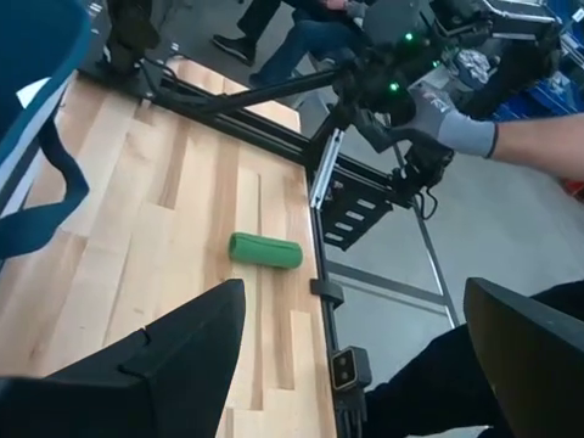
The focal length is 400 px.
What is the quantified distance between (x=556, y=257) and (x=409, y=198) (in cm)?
335.6

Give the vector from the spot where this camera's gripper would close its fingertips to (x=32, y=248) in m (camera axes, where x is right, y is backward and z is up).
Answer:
(-0.157, -0.112, 0.004)

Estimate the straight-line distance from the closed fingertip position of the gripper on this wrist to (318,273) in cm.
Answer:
52.1

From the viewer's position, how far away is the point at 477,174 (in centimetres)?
371.1

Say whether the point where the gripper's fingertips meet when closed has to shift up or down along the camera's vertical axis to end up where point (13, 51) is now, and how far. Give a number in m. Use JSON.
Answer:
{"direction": "up", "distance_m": 0.144}

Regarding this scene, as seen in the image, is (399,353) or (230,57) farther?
(230,57)

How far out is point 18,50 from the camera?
0.308m

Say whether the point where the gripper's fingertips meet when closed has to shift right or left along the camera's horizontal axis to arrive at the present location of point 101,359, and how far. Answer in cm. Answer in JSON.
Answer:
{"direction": "left", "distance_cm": 5.0}

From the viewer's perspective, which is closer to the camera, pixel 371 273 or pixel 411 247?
pixel 371 273

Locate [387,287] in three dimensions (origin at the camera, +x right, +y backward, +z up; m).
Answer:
(0.513, -2.071, -0.368)

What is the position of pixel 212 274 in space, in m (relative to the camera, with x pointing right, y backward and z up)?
(-0.103, -0.526, -0.073)

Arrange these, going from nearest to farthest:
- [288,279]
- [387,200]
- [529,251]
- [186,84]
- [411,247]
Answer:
[288,279]
[186,84]
[387,200]
[411,247]
[529,251]

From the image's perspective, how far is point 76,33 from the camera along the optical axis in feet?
0.968

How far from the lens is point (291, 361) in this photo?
501 mm

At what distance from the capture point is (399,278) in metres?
2.165

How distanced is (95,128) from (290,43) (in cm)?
191.9

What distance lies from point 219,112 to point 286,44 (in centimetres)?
179.2

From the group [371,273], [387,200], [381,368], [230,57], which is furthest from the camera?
[230,57]

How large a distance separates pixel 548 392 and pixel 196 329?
0.067 m

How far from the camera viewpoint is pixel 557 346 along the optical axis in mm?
66

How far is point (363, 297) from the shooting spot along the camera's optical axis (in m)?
1.928

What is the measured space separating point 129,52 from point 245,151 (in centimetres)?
23.4

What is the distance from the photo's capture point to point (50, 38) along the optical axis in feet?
0.985

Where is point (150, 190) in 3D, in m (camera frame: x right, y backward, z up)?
(-0.194, -0.561, 0.039)

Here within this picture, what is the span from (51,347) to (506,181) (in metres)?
4.450

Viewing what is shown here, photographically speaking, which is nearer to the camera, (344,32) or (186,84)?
(186,84)

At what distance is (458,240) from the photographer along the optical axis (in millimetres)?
2716
